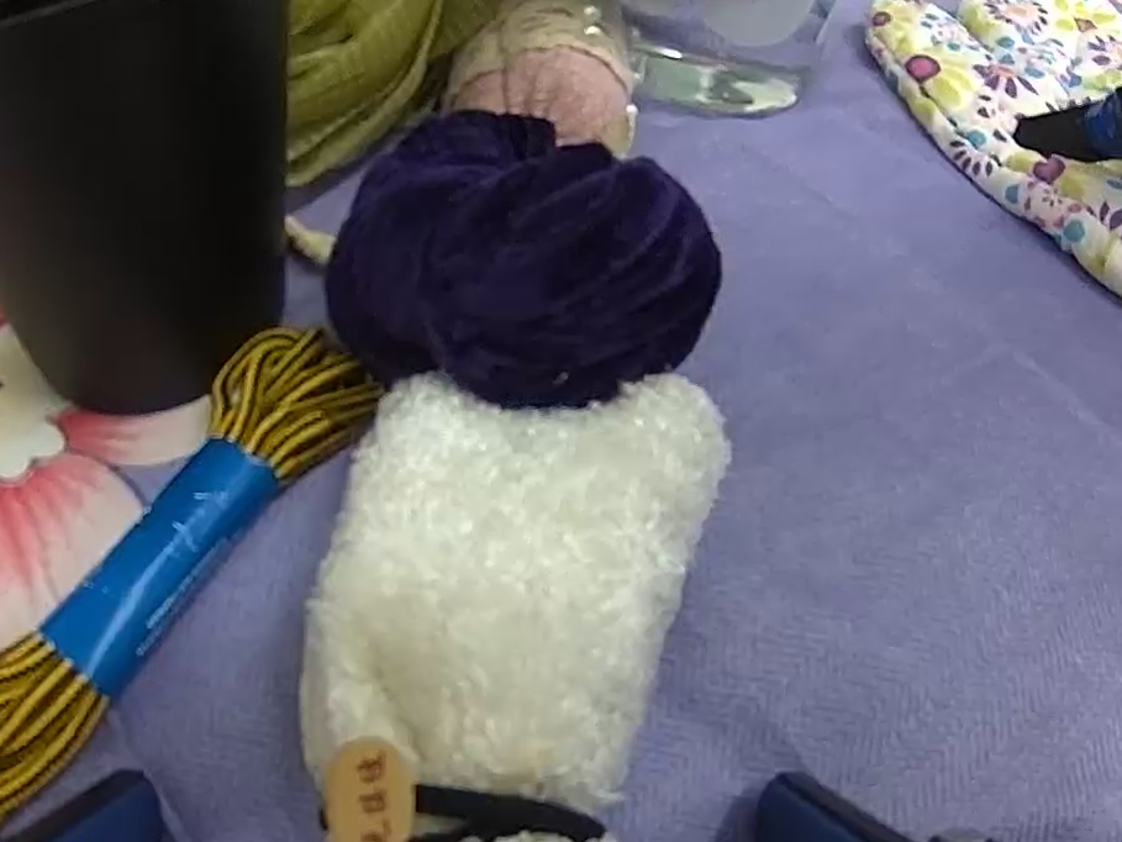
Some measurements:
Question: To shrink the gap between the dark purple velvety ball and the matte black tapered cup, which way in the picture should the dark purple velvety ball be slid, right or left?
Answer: left

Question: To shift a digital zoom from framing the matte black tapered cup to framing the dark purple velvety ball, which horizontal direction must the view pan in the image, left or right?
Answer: right

